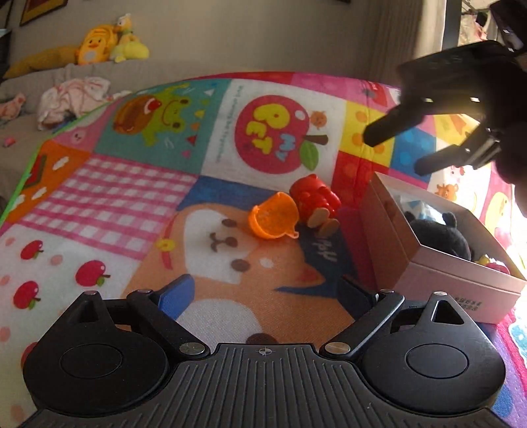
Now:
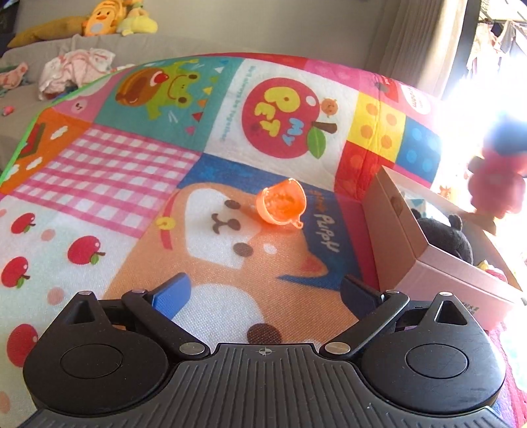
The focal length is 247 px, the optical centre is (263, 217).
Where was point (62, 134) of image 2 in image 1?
[64, 164]
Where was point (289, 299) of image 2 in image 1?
[286, 308]
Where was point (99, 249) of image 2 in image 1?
[104, 272]
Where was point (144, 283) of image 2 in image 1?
hidden
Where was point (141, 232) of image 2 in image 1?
[144, 254]
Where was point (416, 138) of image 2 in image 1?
[408, 140]
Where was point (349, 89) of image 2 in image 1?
[337, 99]
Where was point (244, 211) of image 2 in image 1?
[241, 229]
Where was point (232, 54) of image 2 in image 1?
[220, 76]
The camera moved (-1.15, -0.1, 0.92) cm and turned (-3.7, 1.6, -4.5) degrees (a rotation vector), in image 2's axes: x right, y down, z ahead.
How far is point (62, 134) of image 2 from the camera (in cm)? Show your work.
Same point in image 1: (64, 164)
Lens distortion: too large to triangulate
Depth ~ 26.4 cm
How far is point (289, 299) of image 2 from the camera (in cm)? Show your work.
Same point in image 1: (286, 308)
Lens distortion: small
Without the rotation = (286, 308) rotated by (3.7, -1.6, 4.5) degrees = (272, 291)
Disparity in x = 272 - 289 = -17 px
Pixels from centre = 272 - 263 = 9 px
Depth = (focal length * move right - pixels from centre * move ahead) / disparity = (247 * (-1.15) - 9 * 0.92) / (-17) = (-284.05 - 8.28) / (-17) = -292.33 / (-17) = 17.2 cm
